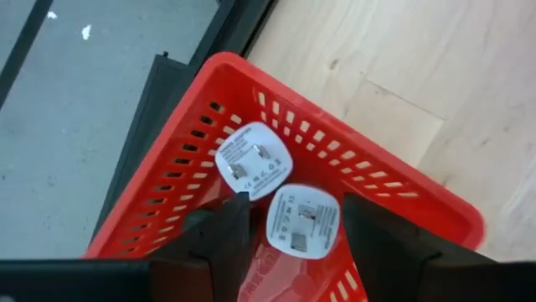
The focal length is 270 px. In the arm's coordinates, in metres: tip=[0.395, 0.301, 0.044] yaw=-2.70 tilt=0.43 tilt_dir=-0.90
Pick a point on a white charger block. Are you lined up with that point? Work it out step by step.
White charger block: pixel (304, 210)
Spot straight below the gripper: (295, 200)
Gap right in the picture ≈ 0.004 m
Gap up in the picture ≈ -0.004 m
Picture right, in the arm's axes = (cos(yaw), sin(yaw)) = (cos(-2.70), sin(-2.70)) = (-0.904, -0.427)
Picture up, in the arm's axes = (-sin(yaw), cos(yaw)) = (0.427, -0.904)
Move = gap right × picture right + gap up × picture up = 0.004 × (-0.904, -0.427) + (-0.004) × (0.427, -0.904) = (-0.005, 0.002) m
Goal = tip + move = (0.395, 0.301) + (-0.005, 0.002) = (0.390, 0.303) m
Distance to move = √((-0.005)² + 0.002²) = 0.005 m
Lined up (within 0.02 m)? 0.005 < 0.02, so yes
